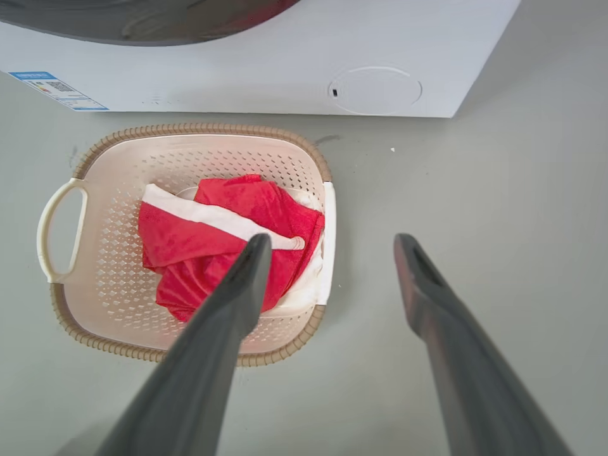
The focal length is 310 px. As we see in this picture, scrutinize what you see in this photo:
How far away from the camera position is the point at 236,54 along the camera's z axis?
354 millimetres

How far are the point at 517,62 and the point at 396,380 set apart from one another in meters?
0.500

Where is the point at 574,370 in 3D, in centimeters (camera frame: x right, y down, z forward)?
(34.0, 18.1, 36.2)

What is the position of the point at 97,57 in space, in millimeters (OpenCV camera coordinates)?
(-252, -209, 390)

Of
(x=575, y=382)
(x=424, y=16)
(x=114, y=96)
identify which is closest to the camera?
(x=424, y=16)

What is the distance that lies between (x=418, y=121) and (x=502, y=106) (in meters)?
0.125

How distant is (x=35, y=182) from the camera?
599 millimetres

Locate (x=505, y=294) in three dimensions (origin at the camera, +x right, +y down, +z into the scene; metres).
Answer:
(0.267, 0.088, 0.397)

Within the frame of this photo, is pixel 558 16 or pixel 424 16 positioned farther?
pixel 558 16

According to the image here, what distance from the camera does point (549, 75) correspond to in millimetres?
432

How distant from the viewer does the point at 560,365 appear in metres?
0.367

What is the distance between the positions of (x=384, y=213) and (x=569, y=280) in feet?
0.854

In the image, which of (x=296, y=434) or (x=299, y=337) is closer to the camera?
(x=299, y=337)

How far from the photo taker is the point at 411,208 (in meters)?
0.444

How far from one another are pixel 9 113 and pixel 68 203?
0.274m

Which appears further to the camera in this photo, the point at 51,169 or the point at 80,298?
the point at 51,169

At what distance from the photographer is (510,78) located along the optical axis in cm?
44.4

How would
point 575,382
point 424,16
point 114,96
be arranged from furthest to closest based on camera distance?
point 114,96 → point 575,382 → point 424,16

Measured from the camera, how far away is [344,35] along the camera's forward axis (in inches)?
11.92

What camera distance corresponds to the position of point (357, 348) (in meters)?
0.425

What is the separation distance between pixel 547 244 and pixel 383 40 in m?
0.339

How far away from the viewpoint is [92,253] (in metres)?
0.398

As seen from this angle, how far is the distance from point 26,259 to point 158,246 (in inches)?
12.63
